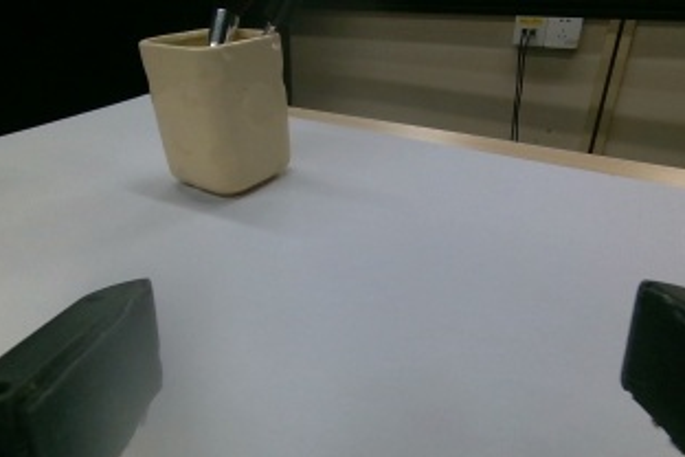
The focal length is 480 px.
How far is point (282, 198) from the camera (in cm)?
36.5
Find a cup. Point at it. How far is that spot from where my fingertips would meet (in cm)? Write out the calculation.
Where the fingertips would meet: at (383, 300), depth ~ 11.2 cm
Cup: at (218, 106), depth ~ 32.6 cm
Forward = object depth - fingertip depth = 32.6 - 11.2 = 21.4 cm
Right of the fingertips ~ -9.6 cm
Down from the fingertips ~ -11.7 cm
Total distance = sqrt(forward**2 + right**2 + down**2) = sqrt(21.4**2 + (-9.6)**2 + (-11.7)**2) = 26.2 cm
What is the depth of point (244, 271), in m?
0.28
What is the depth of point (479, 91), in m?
1.45
